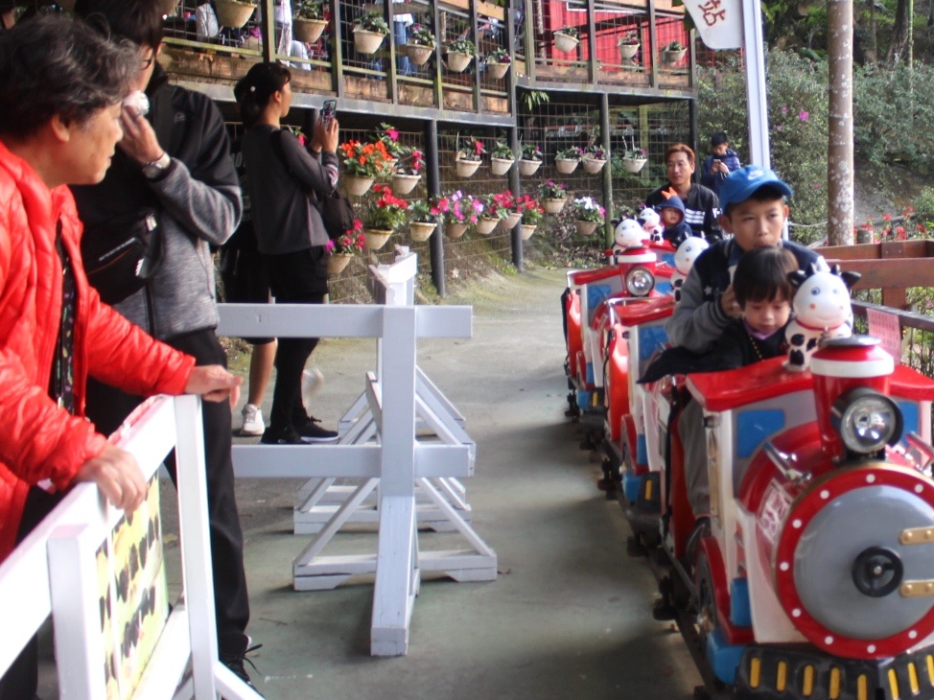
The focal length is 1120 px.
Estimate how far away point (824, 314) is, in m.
2.821
